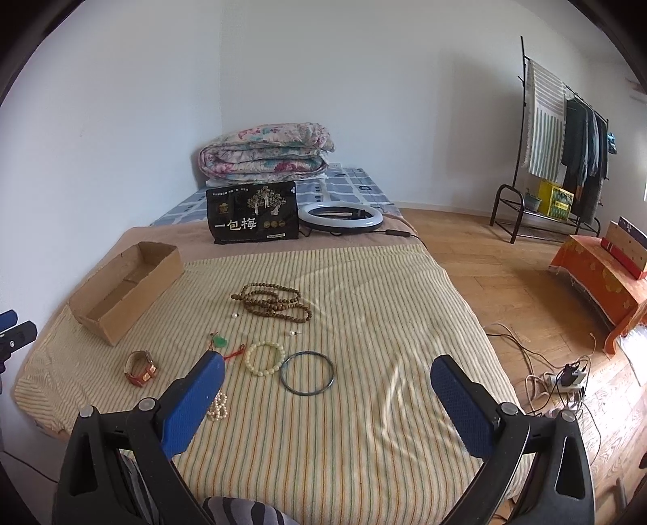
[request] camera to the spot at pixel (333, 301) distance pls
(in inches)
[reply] 16.7
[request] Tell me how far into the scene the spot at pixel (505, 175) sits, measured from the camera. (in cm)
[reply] 161.6
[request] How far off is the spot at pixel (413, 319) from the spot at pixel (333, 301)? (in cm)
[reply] 13.8
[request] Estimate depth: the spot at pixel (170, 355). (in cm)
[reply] 31.3
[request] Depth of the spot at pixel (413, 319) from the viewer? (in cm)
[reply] 38.8
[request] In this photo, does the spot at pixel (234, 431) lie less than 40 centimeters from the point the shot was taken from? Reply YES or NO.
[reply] YES.
